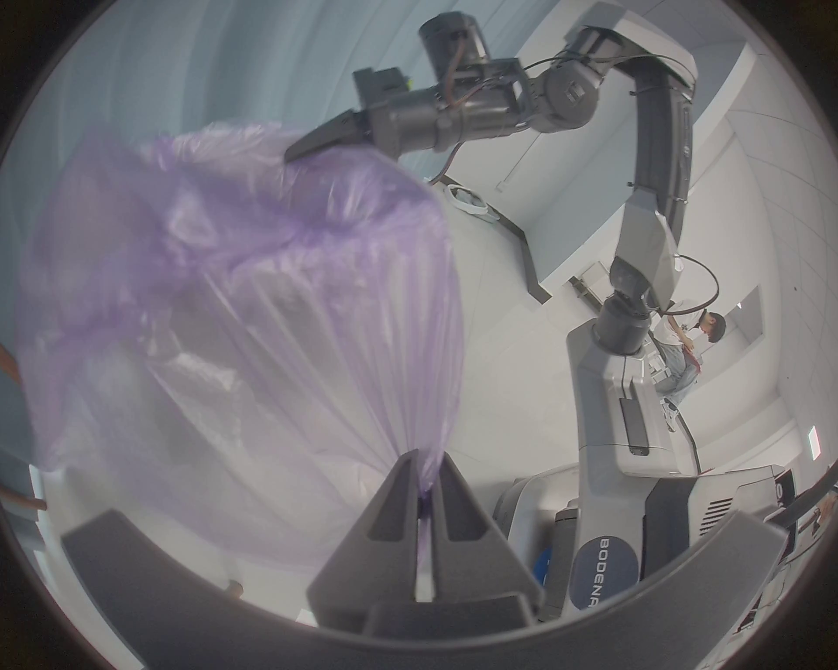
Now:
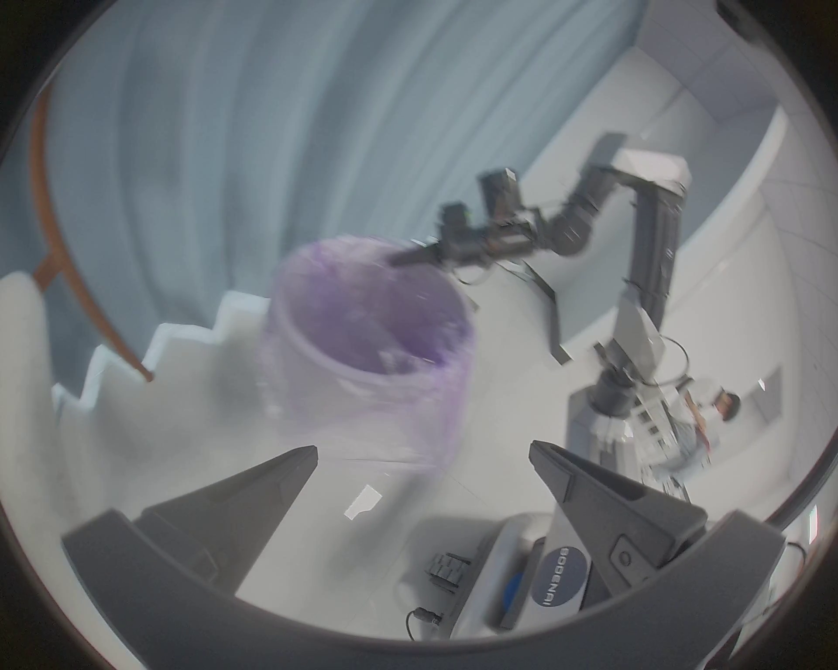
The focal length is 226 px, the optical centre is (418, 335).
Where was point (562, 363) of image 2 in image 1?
[542, 301]
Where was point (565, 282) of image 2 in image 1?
[533, 218]
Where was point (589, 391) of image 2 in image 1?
[592, 327]
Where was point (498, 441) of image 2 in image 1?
[492, 396]
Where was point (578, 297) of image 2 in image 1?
[548, 232]
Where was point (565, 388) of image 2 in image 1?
[550, 327]
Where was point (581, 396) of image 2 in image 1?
[583, 334]
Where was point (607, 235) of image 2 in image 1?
[569, 165]
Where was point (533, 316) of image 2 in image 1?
[504, 257]
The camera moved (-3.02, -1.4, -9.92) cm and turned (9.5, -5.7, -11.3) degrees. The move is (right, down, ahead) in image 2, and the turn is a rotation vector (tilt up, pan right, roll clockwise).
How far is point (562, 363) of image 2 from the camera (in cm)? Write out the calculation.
Same point in image 1: (542, 301)
Lens distortion: too large to triangulate
Depth by eye ~ 140.8 cm
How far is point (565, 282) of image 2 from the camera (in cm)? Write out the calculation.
Same point in image 1: (533, 218)
Lens distortion: too large to triangulate
Depth by eye ~ 205.9 cm
